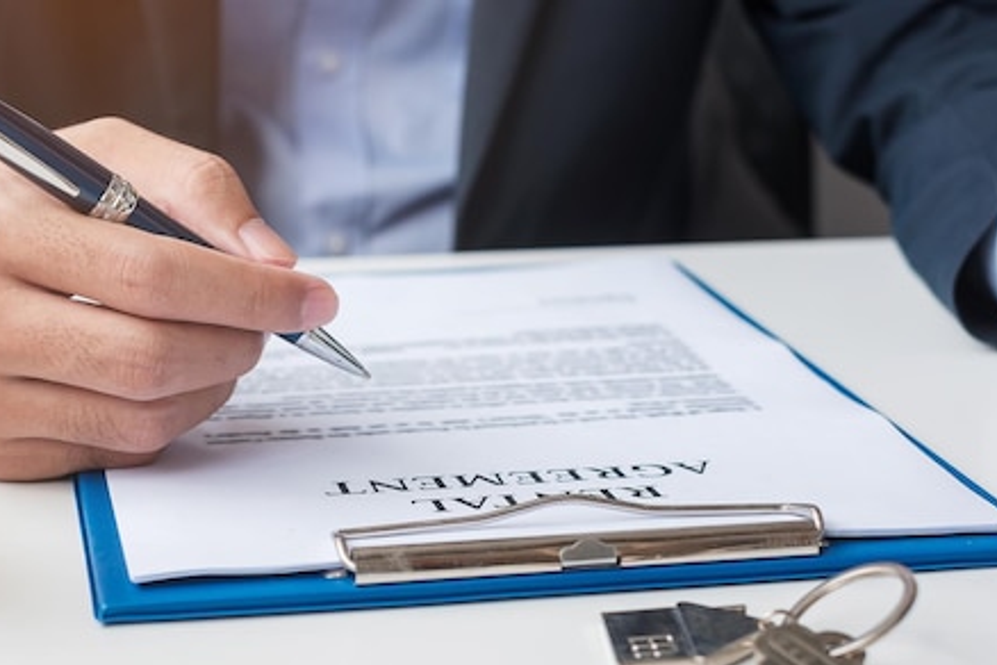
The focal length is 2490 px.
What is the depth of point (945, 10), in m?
0.89
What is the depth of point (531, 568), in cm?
56.2
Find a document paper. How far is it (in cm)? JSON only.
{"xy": [524, 422], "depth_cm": 64.5}
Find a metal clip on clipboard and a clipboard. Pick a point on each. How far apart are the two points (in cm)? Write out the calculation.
Metal clip on clipboard: at (579, 545), depth ≈ 56.4 cm
Clipboard: at (545, 559), depth ≈ 56.3 cm
Offset across the image ≈ 0.8 cm
Depth offset = 56.4 - 56.3 = 0.1 cm
Total distance = √(offset across the image² + depth offset²) = √(0.8² + 0.1²) = 0.8 cm
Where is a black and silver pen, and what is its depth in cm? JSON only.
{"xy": [73, 176], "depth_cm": 58.2}
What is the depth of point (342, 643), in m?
0.54
